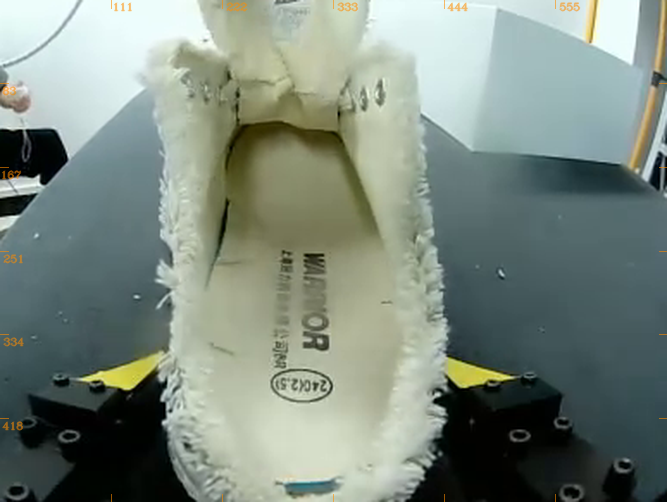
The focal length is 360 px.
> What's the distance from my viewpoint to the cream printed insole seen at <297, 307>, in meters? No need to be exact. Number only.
0.12
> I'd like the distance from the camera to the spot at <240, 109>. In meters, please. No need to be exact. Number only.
0.16
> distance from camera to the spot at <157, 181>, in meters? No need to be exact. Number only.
0.23
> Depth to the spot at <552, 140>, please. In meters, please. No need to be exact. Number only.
0.34
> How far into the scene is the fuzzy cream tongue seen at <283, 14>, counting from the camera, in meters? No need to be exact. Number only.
0.14
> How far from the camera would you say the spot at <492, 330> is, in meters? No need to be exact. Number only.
0.15
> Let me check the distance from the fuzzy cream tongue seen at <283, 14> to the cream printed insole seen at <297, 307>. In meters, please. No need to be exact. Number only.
0.13
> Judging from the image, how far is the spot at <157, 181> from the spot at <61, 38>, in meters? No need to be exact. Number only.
1.52
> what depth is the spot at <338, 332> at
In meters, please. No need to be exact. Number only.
0.11
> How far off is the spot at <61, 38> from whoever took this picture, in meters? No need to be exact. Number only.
1.00
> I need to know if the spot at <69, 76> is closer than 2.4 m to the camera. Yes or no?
yes
